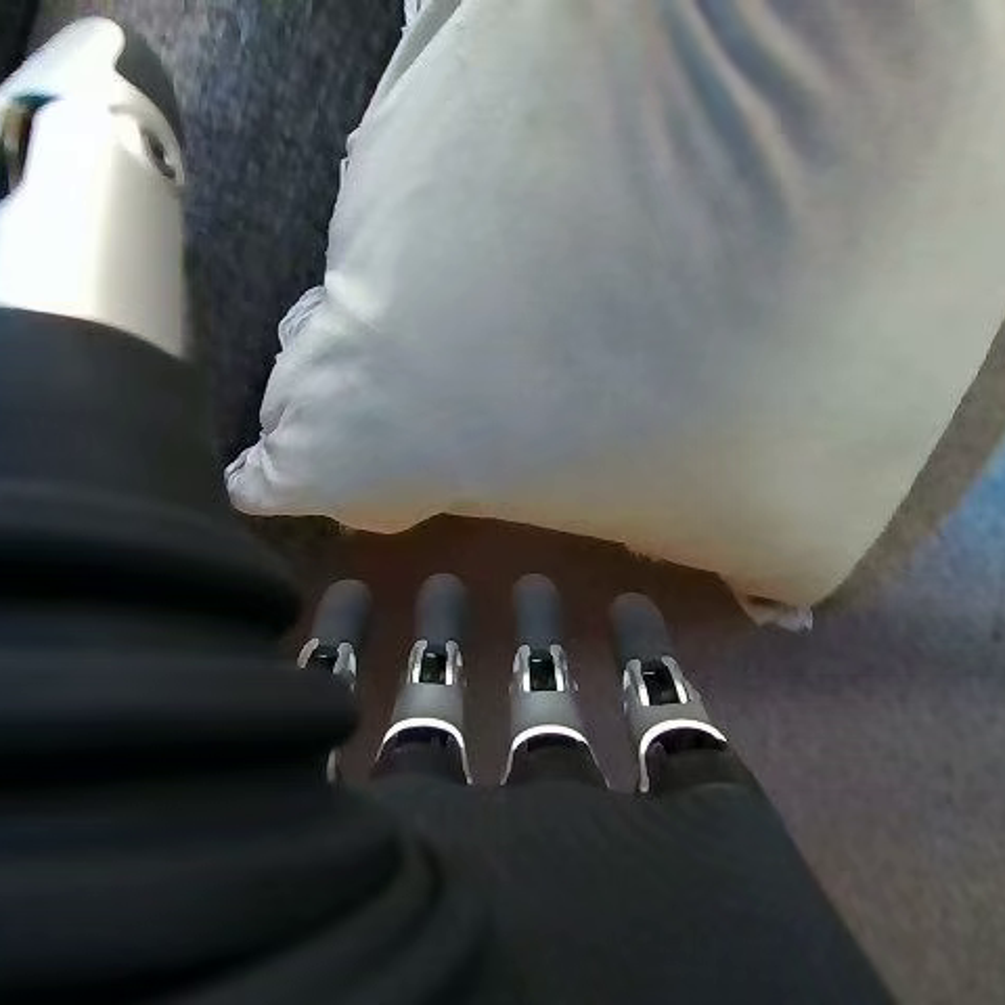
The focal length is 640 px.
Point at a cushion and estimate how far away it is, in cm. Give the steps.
Pixel: (725, 275)
Edges: (341, 185), (1000, 326)
Size in pixels = √((1000 - 341)² + (326 - 185)²) = 674 px
True size ≈ 31.2 cm
Distance from the camera = focal length · true size / size in pixels = 640 · 31.2 / 674 = 29.6 cm
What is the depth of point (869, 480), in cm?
32.6
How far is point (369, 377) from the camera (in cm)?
27.1
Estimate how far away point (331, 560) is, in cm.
46.1
